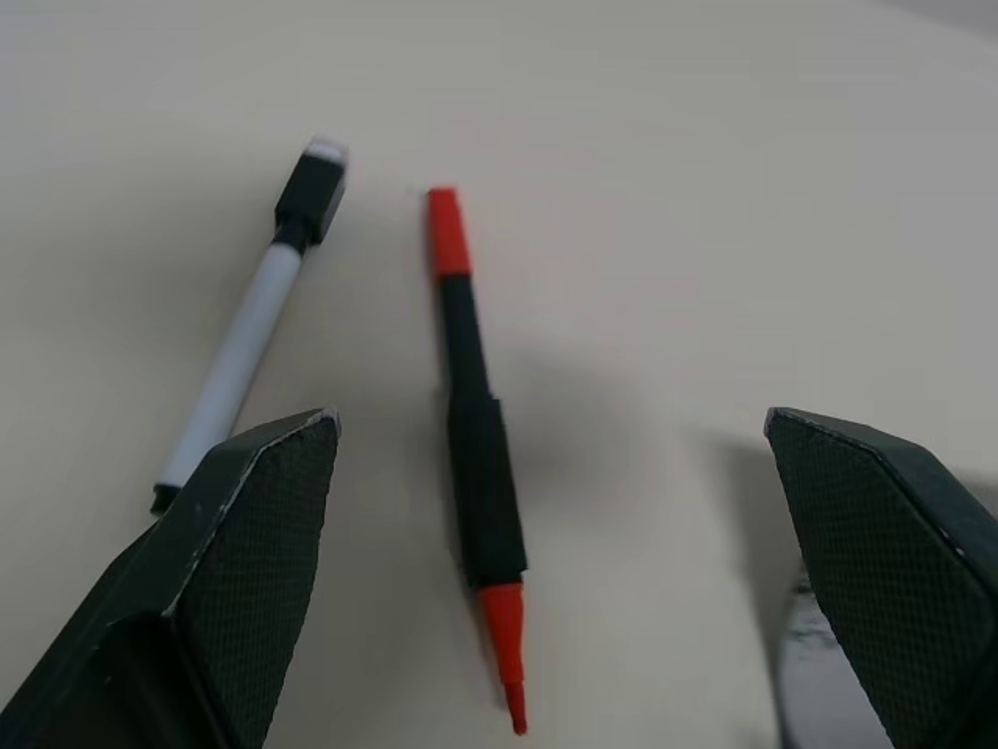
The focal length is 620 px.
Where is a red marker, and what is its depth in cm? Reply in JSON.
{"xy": [493, 553], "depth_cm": 13.0}
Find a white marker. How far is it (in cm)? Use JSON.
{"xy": [309, 202], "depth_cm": 16.4}
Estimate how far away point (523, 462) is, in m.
0.154
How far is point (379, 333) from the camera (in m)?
0.165
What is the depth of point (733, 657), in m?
0.139
